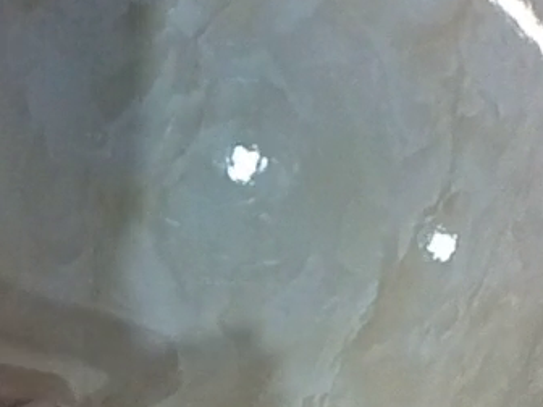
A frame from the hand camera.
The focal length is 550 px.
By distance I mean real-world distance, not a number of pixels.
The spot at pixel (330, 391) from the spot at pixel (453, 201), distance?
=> roughly 5.9cm
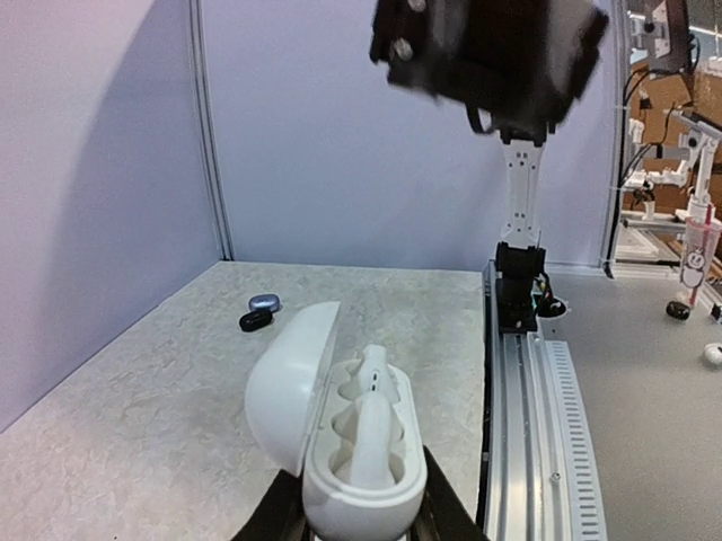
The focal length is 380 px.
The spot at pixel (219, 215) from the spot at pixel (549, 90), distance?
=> roughly 103.3cm
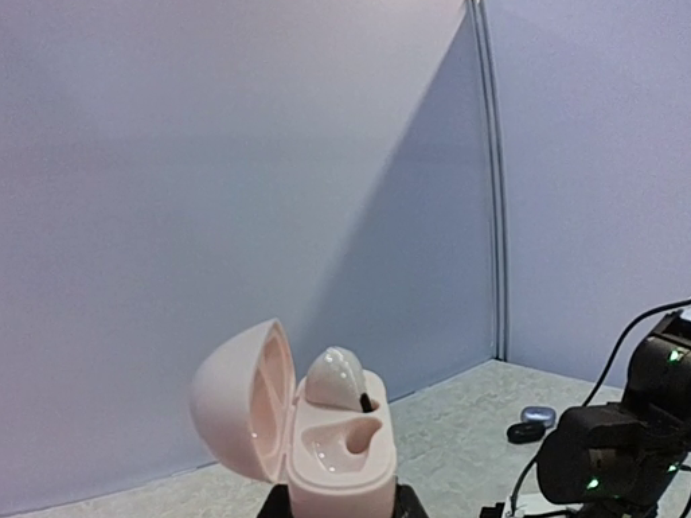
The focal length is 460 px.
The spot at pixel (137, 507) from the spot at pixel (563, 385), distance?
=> roughly 82.1cm
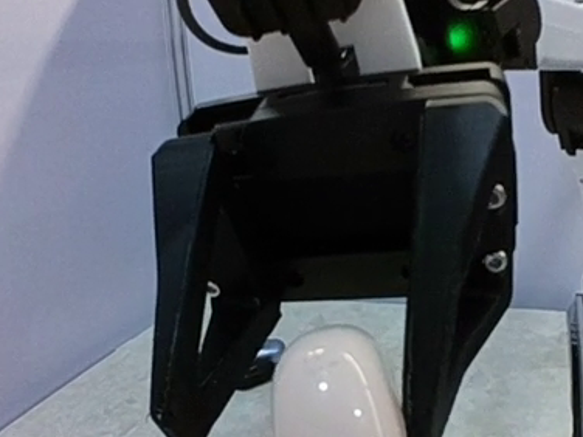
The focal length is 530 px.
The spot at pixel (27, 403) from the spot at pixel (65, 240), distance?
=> roughly 25.8cm
